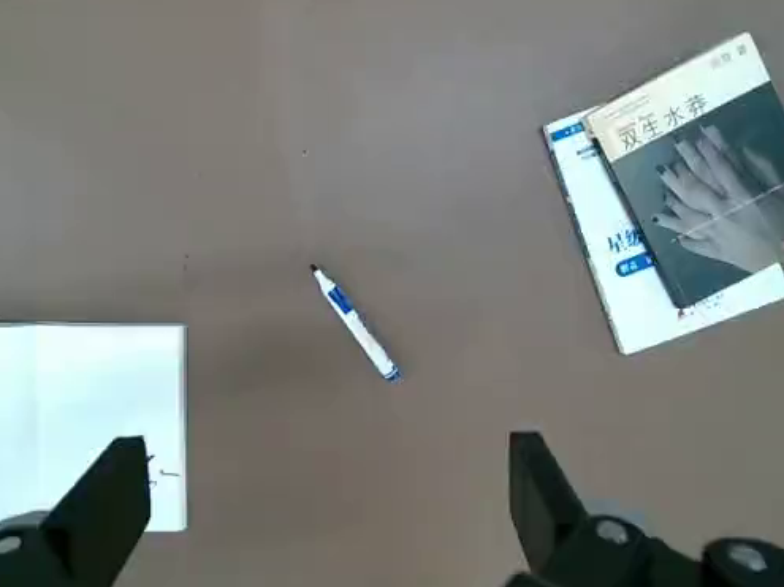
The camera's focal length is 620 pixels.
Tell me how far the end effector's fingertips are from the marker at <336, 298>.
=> about 43.5 centimeters
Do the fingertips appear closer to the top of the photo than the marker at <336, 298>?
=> no
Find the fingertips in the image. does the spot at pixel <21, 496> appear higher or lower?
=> lower
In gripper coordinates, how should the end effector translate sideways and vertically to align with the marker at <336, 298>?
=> 2.3 centimeters to the left and 6.8 centimeters down
